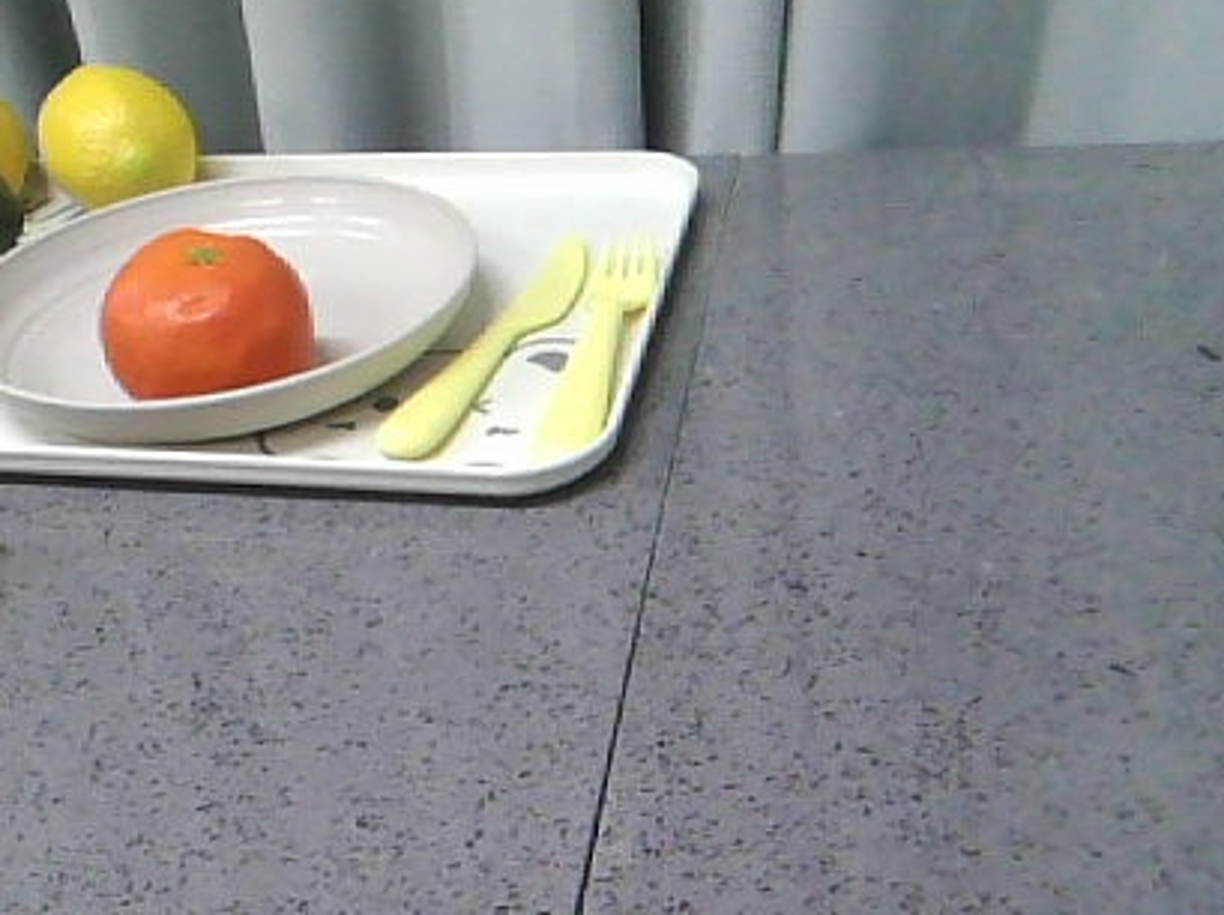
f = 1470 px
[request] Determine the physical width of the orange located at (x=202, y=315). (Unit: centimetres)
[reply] 6.8 cm
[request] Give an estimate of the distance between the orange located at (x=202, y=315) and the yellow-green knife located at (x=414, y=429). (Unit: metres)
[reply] 0.078 m
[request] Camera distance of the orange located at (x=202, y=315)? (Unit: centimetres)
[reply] 48.3 cm
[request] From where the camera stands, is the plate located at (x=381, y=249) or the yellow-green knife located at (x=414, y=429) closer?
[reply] the yellow-green knife
